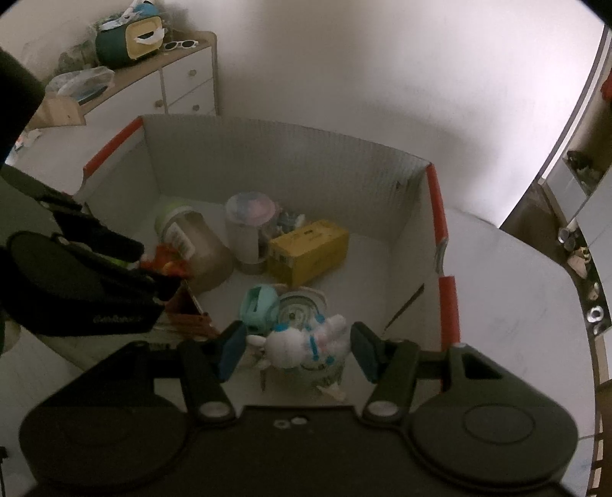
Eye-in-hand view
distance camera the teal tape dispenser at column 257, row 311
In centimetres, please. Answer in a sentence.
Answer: The depth is 18.3 centimeters.
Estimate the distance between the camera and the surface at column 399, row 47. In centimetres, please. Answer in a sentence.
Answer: The camera is 63.8 centimeters from the surface at column 399, row 47.
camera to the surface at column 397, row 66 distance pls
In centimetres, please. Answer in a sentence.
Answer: The camera is 68.9 centimeters from the surface at column 397, row 66.
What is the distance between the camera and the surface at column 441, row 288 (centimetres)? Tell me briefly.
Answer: 14.2 centimeters.
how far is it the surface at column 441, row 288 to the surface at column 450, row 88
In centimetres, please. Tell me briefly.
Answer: roughly 87.1 centimeters
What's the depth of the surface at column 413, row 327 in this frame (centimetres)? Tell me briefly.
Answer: About 16.7 centimeters from the camera.
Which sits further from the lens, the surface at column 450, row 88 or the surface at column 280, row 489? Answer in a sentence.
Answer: The surface at column 450, row 88, it's more distant.
